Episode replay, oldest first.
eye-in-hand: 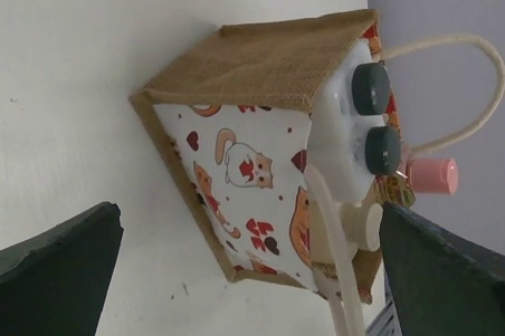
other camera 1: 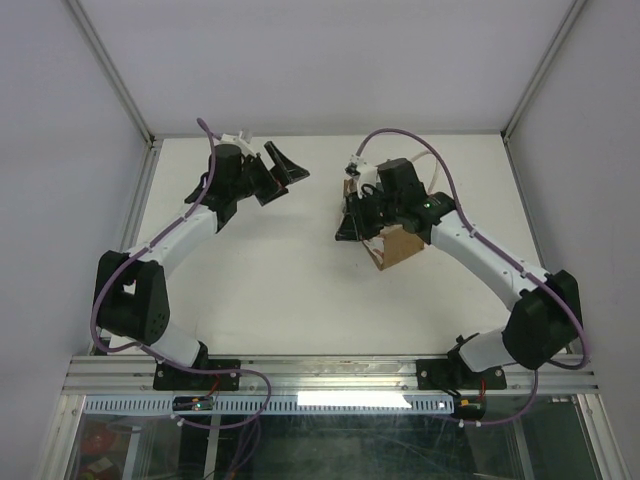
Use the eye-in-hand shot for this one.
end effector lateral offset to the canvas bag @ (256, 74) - 0.2 centimeters to the right
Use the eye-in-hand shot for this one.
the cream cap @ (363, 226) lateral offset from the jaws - 8.8 centimeters to the right
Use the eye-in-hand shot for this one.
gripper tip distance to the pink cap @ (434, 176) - 25.9 centimeters
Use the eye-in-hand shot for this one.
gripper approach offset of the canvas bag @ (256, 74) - 16.1 centimeters
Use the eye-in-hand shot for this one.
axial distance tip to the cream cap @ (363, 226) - 9.9 centimeters
